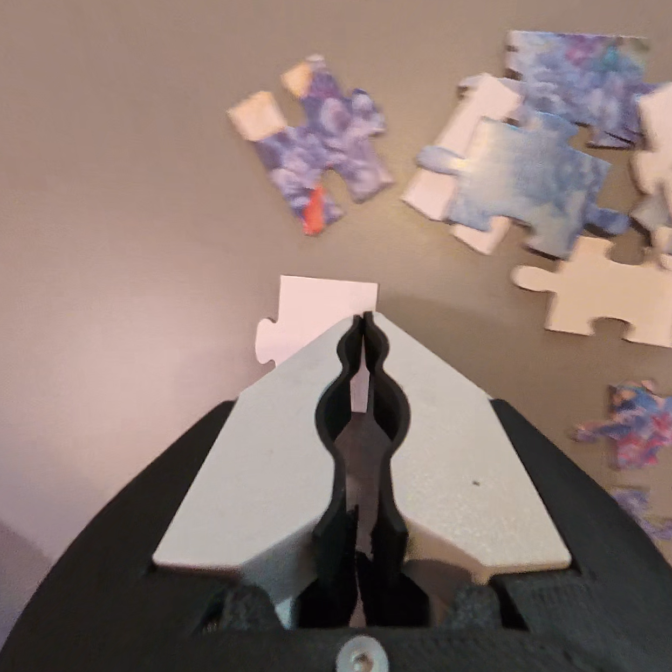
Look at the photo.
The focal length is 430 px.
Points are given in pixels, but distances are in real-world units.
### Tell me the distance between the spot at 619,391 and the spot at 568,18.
As the crow flies, the spot at 619,391 to the spot at 568,18 is 0.129 m.

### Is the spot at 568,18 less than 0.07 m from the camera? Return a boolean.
false

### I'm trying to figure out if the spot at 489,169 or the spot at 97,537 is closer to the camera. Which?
The spot at 489,169 and the spot at 97,537 differ in depth, and the closer of them is the spot at 97,537.

